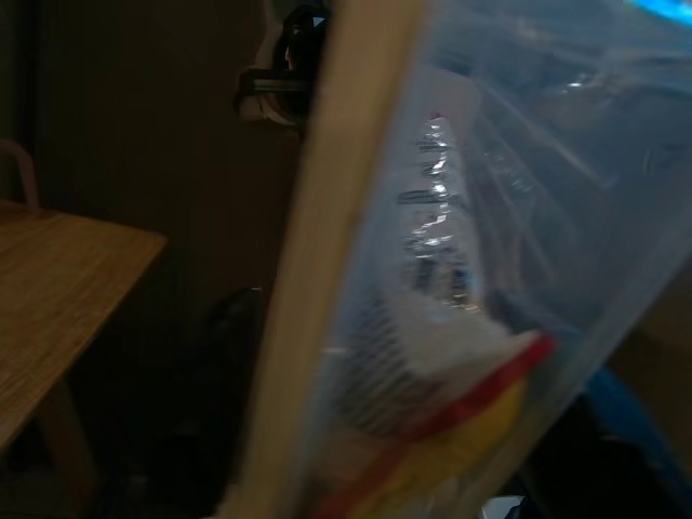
the spot at <249, 453> depth estimate: 7 centimeters
range the spot at <258, 408> to the spot at <448, 433>: 3 centimeters
sensor-to-spot at <448, 433> distance: 6 centimeters
the spot at <239, 302> camera depth: 8 centimeters
estimated depth of the spot at <258, 408>: 7 centimeters
the spot at <239, 302> to the spot at <256, 462> dist: 3 centimeters
farthest of the spot at <256, 462> and the spot at <82, 345>: the spot at <82, 345>
estimated depth of the spot at <258, 460>: 7 centimeters
